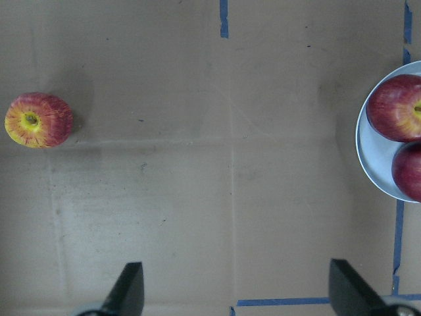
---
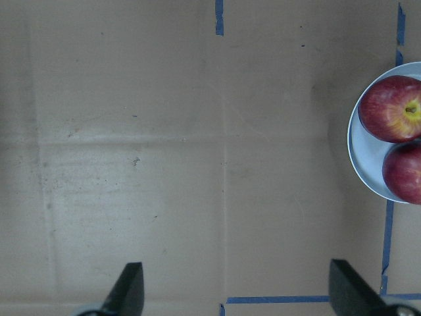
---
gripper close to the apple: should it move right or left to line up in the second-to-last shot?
left
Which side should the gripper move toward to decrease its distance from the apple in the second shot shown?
right
